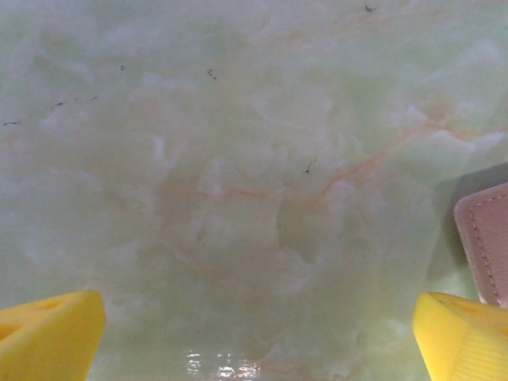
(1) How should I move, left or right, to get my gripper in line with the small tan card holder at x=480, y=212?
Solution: To reach the small tan card holder at x=480, y=212, the hand has to go right.
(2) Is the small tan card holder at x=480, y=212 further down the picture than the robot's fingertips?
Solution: No.
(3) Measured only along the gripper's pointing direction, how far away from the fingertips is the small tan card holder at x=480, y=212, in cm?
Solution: The approach depth from the fingertips to the small tan card holder at x=480, y=212 is about 1.4 centimetres.
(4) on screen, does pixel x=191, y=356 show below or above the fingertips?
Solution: Pixel x=191, y=356 appears below the fingertips in the image.
